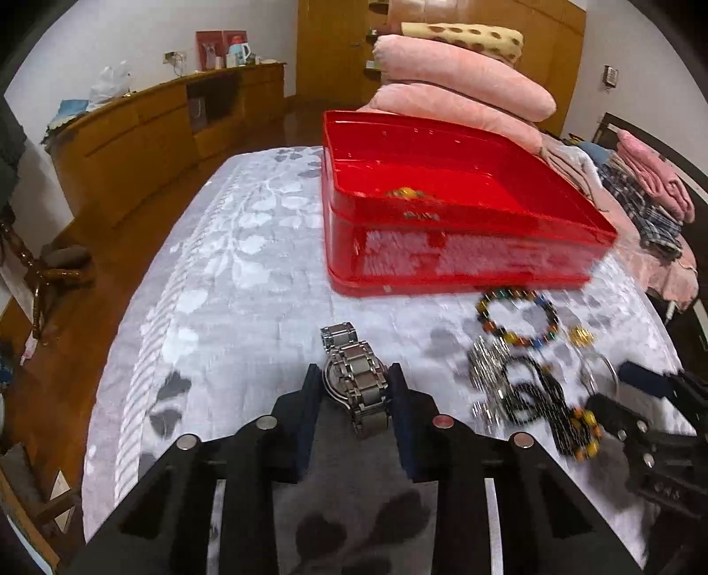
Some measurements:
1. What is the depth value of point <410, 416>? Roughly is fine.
Around 81 mm
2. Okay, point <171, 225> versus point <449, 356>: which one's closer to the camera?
Point <449, 356>
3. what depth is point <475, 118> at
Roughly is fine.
Around 689 mm
